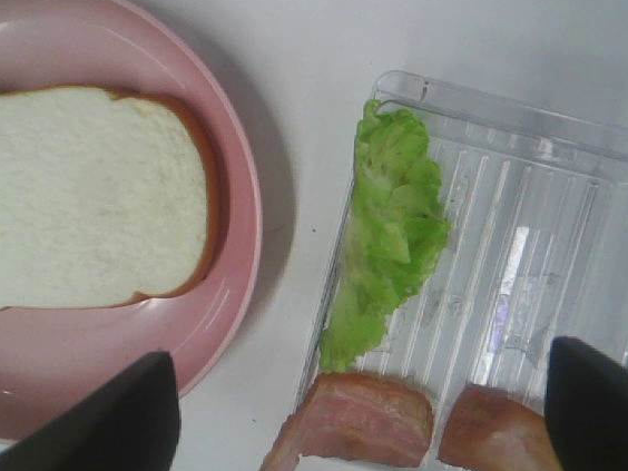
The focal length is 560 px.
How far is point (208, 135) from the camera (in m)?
0.259
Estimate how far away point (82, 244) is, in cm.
24.9
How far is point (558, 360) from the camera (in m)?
0.113
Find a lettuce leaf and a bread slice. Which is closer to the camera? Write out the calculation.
Lettuce leaf: at (396, 228), depth ≈ 18.5 cm
Bread slice: at (107, 209), depth ≈ 24.8 cm
Depths: 18.5 < 24.8
Answer: lettuce leaf
